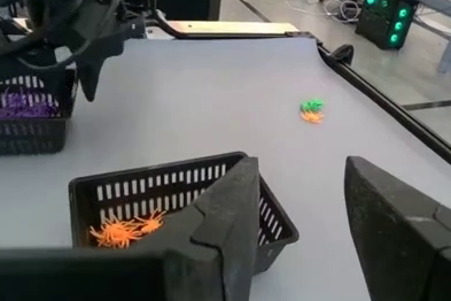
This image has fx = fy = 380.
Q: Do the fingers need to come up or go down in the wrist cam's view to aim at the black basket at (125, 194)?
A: down
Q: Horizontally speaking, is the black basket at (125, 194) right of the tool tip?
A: no
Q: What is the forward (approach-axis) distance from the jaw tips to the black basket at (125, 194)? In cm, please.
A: about 17.4 centimeters
